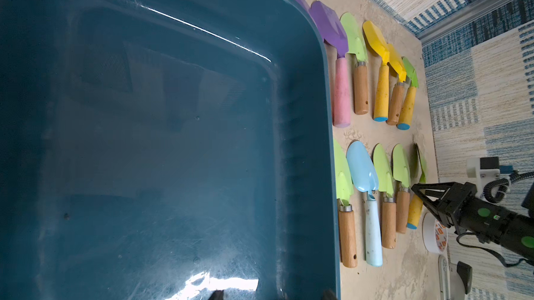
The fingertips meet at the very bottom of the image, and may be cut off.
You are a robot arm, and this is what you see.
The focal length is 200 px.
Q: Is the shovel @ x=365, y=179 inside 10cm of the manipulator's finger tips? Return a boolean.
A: False
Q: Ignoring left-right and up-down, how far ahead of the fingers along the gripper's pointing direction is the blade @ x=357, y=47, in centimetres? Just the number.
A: 35.2
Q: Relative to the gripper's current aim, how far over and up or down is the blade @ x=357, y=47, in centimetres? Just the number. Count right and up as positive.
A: 14.8, 11.0
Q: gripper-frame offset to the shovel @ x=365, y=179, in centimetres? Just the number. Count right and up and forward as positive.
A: 15.1, -7.7, 23.0
